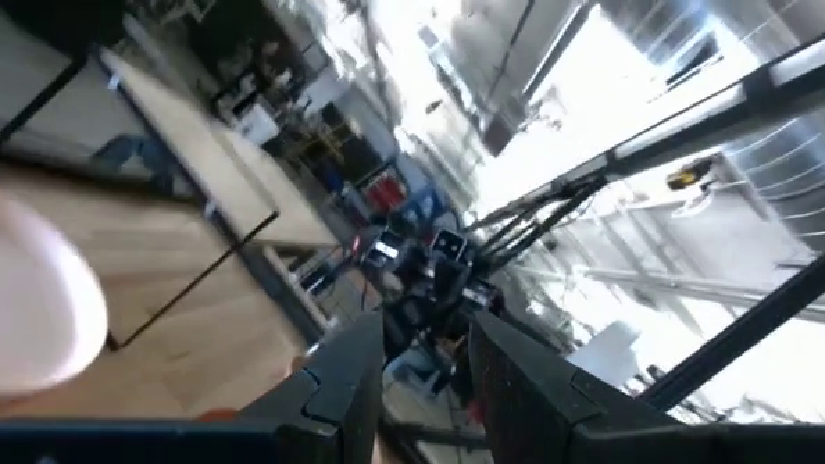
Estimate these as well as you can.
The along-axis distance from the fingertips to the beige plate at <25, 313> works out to 7.4 inches.
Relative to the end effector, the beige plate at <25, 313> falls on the left.
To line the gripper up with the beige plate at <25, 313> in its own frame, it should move 10.8 inches left and 3.7 inches down.
